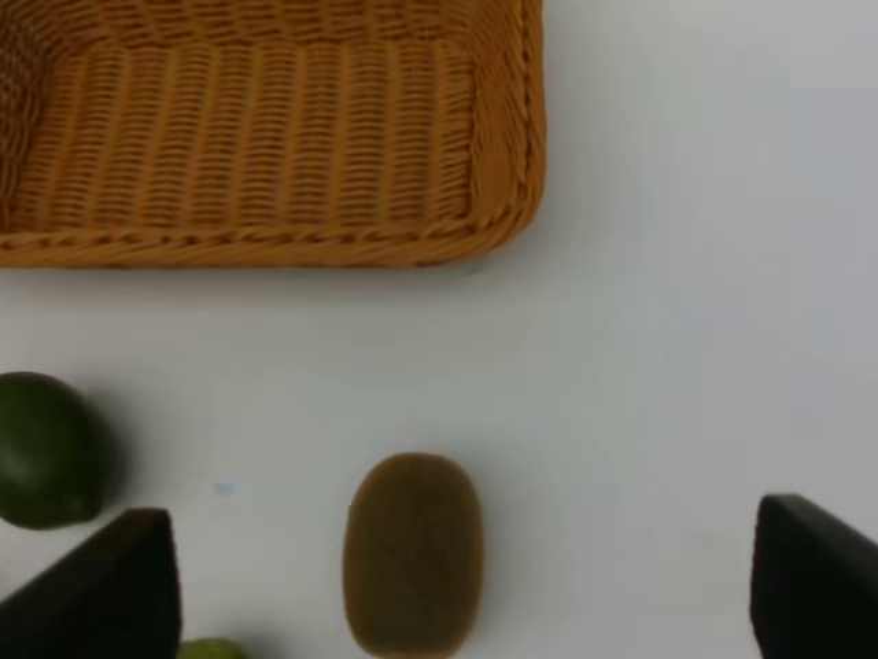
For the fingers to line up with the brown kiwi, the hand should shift 0.013 metres to the left.
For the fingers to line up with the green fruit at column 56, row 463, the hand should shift 0.154 metres to the left.
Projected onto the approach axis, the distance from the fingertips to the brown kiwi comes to 0.155 metres.
